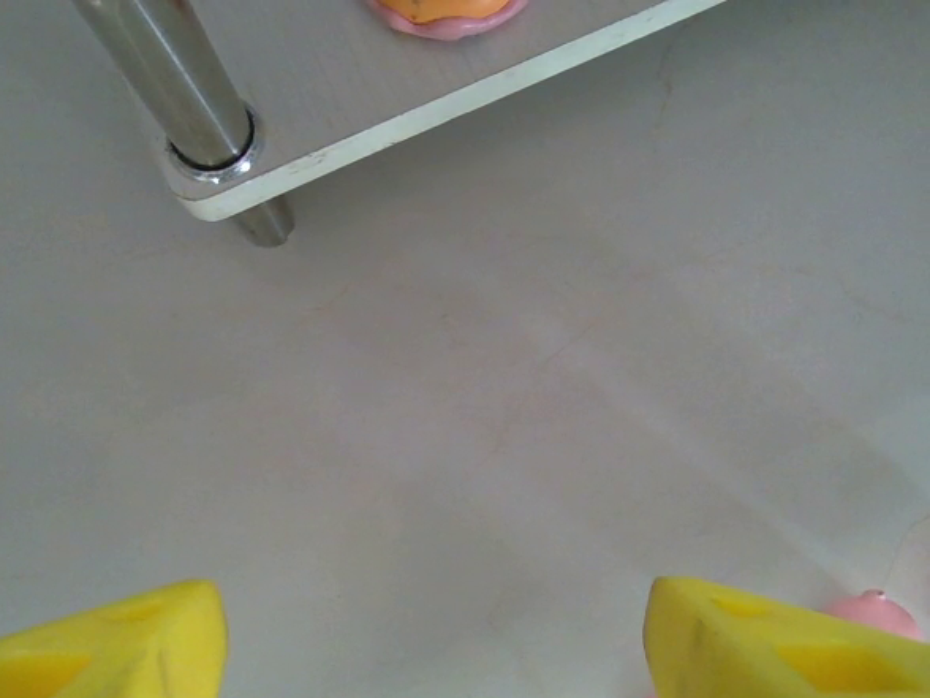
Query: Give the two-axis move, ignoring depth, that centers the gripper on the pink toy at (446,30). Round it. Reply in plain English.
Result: I'd say 0.00 m to the right and 0.09 m up.
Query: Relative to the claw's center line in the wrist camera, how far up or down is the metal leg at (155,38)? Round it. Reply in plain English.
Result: Around 0.08 m up, I think.
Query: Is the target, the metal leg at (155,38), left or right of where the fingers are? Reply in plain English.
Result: Confirmed: left.
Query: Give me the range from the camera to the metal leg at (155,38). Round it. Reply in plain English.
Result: Looks like 0.14 m.
